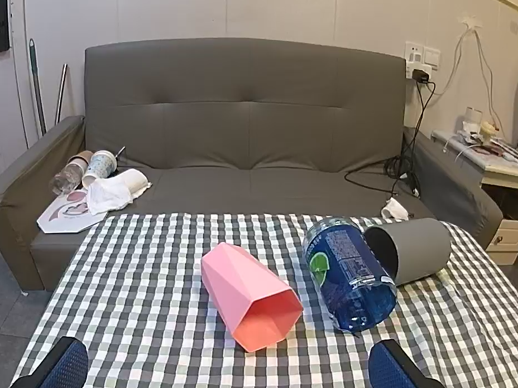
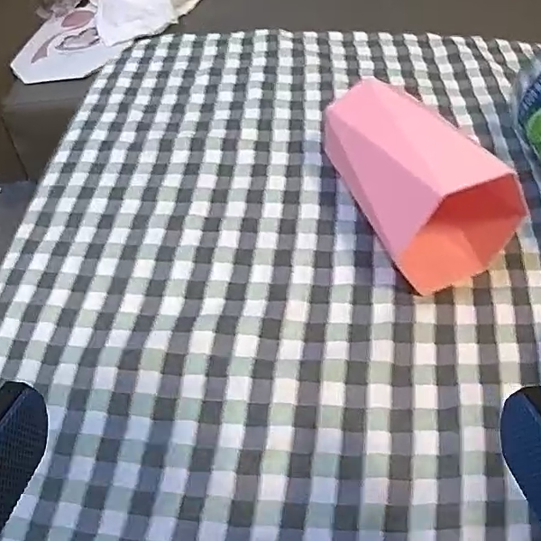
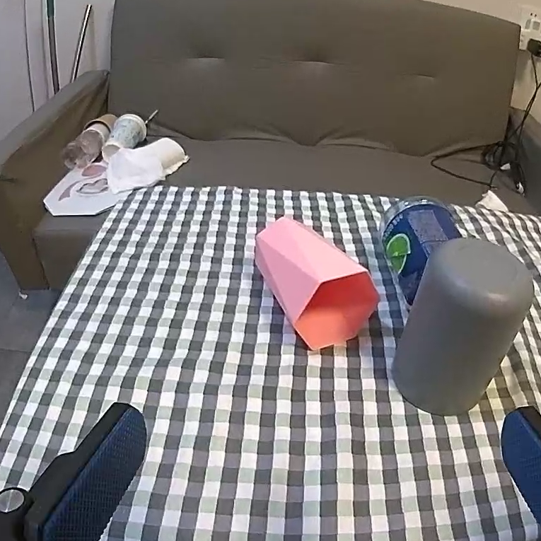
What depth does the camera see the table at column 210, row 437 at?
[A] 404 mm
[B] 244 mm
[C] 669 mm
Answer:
[B]
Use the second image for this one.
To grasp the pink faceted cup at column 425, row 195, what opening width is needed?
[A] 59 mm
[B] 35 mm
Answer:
[A]
